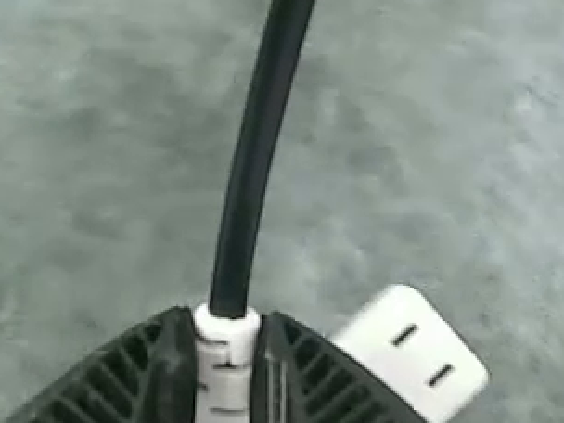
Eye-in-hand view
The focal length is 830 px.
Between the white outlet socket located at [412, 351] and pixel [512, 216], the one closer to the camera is the white outlet socket located at [412, 351].
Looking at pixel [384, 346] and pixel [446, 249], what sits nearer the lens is pixel [384, 346].
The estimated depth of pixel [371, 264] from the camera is 8.6 in.
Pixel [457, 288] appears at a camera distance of 8.7 in.
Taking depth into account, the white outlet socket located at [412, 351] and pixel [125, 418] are 3.8 in apart.
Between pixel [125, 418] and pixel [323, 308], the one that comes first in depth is pixel [125, 418].
